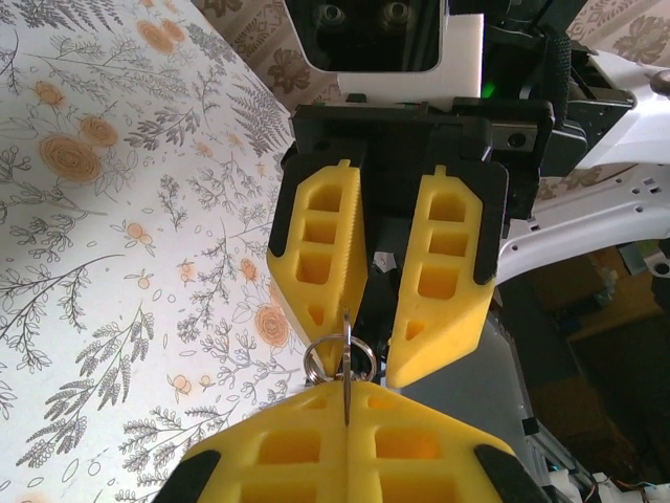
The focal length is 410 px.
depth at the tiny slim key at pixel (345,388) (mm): 84
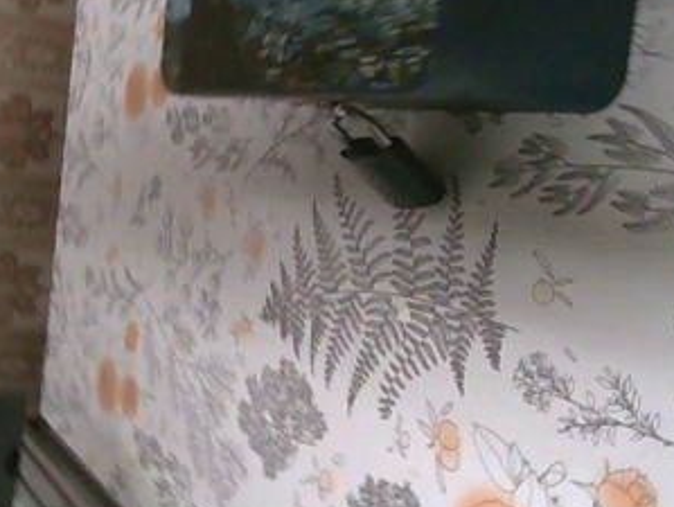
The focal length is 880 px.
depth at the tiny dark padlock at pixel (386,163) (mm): 317
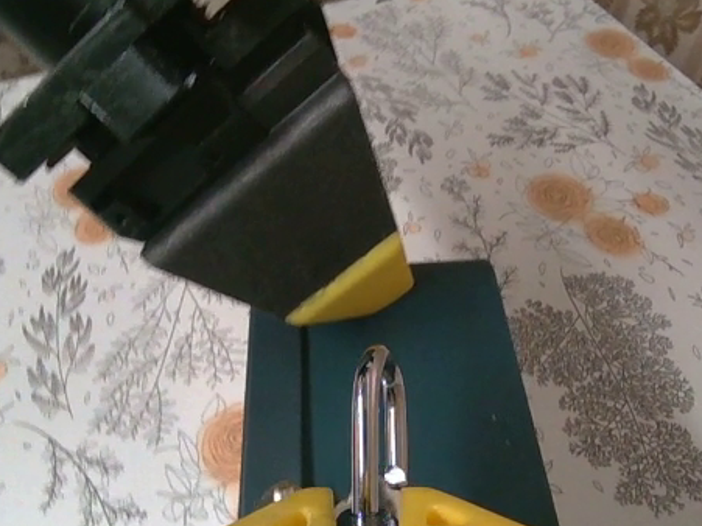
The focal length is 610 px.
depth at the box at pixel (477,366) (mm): 169
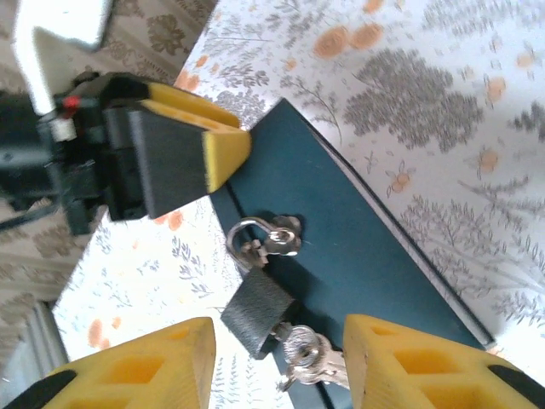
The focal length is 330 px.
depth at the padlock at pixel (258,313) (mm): 148
